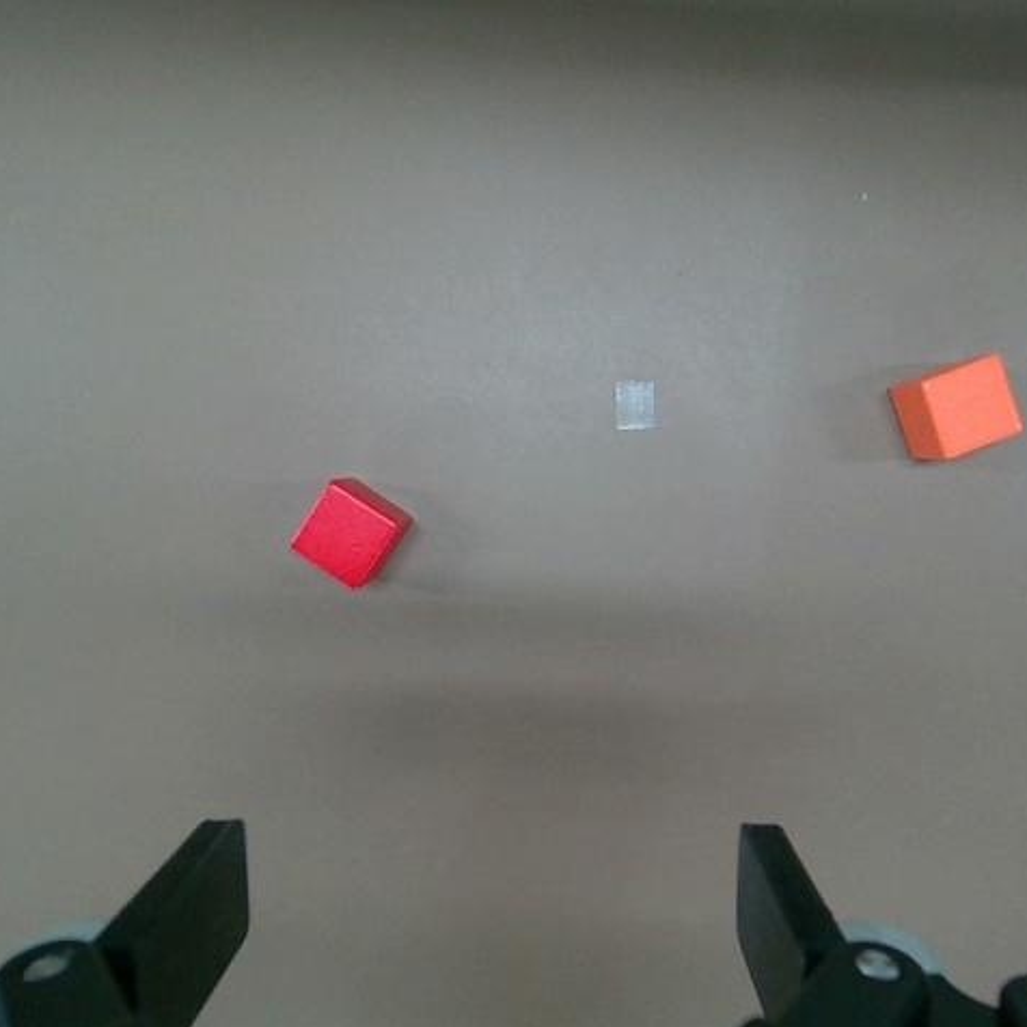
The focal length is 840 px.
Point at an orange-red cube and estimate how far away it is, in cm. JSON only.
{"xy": [956, 411], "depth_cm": 48.8}
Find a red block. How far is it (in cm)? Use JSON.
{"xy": [352, 529], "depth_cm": 49.2}
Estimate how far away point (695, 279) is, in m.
0.530
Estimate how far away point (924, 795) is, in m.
0.558
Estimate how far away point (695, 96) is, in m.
0.520
